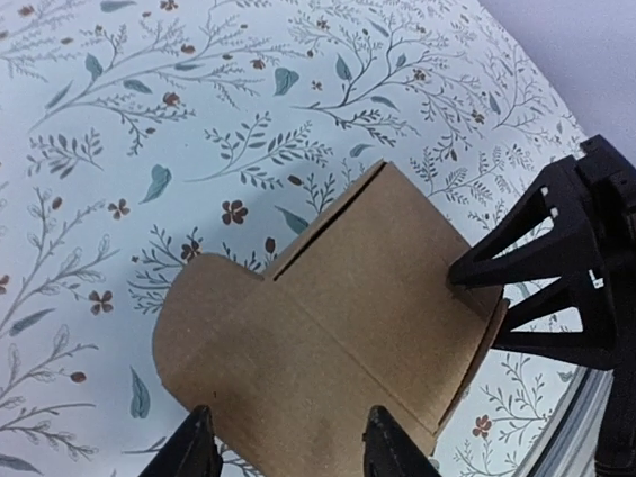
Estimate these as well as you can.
**In the image, should the flowered table cover located at (136, 118) move up or down to reach the box located at (351, 324)?**
down

**If a person carried the box located at (351, 324) to the flowered table cover located at (136, 118), would they be moving it farther from the camera or closer to the camera?**
farther

**From the camera's viewpoint, is the gripper to the left of the flowered table cover located at (136, 118)? True or false?**
false

**The box located at (351, 324) left of the hand? True or false?**
false

